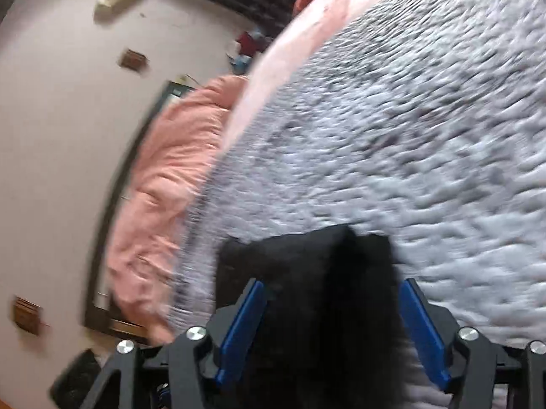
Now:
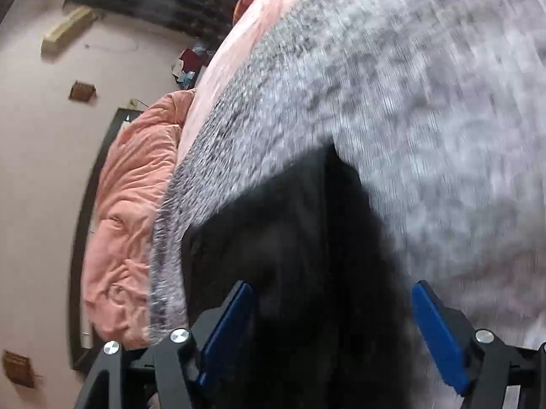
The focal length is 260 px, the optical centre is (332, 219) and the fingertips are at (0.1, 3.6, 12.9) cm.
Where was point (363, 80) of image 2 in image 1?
[423, 138]
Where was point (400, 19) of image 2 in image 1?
[470, 78]
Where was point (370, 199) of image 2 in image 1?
[399, 266]
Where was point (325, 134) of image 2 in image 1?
[376, 185]
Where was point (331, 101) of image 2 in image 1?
[387, 151]
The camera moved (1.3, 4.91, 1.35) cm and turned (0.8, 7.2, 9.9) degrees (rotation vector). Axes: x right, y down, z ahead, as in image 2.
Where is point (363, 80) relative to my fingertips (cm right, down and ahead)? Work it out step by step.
Same point in image 1: (423, 138)
Lens distortion: too large to triangulate
Depth by eye ≈ 22.2 cm
Right of the camera ≈ 3.0 cm
Down from the camera ≈ -13.3 cm
Offset = (right, down, depth) - fingertips = (3.0, -13.3, 22.2) - (0.1, 3.6, 12.9) = (2.9, -16.9, 9.3) cm
Is that point where the fingertips would close? no
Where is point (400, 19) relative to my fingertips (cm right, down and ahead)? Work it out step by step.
Same point in image 1: (470, 78)
Lens distortion: too large to triangulate
Depth by eye ≈ 19.9 cm
Right of the camera ≈ 6.9 cm
Down from the camera ≈ -20.4 cm
Offset = (right, down, depth) - fingertips = (6.9, -20.4, 19.9) - (0.1, 3.6, 12.9) = (6.8, -24.0, 7.0) cm
Is that point where the fingertips would close? no
